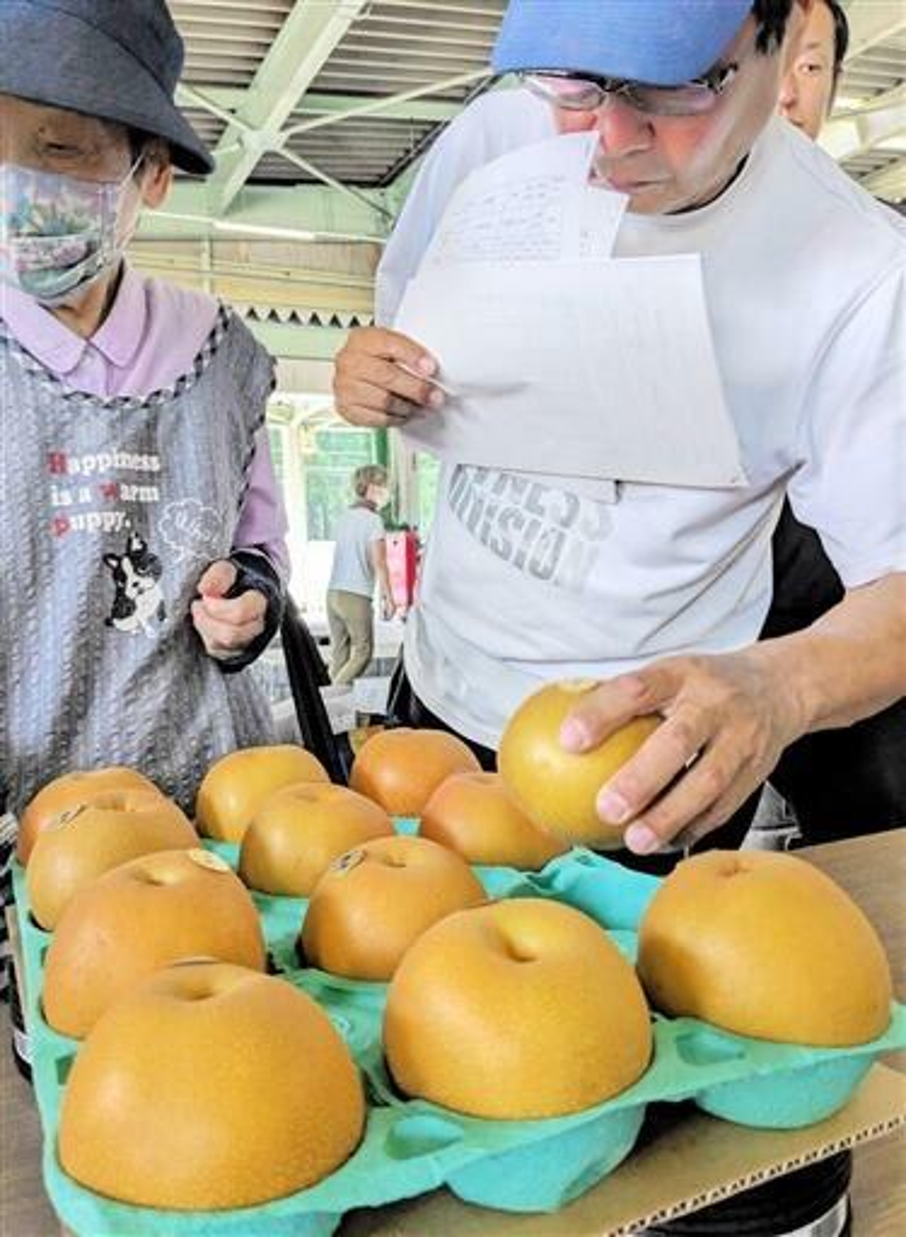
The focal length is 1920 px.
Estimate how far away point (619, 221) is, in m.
1.334
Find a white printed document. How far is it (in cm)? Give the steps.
Location: (566, 334)
Endpoints: (457, 192), (680, 484)
Size in pixels = sqrt((680 - 457)**2 + (484 - 192)**2) = 367 px
Actual size ~ 25.8 cm
Depth = focal length * actual size / size in pixels = 1920 * 25.8 / 367 = 135.0 cm
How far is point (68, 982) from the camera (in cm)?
92.2
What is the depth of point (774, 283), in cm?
130.7
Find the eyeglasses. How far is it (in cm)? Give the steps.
Location: (631, 93)
Endpoints: (520, 78), (721, 93)
Size in pixels = sqrt((721 - 520)**2 + (93 - 78)**2) = 202 px
Actual size ~ 12.2 cm
Depth = focal length * actual size / size in pixels = 1920 * 12.2 / 202 = 116.0 cm
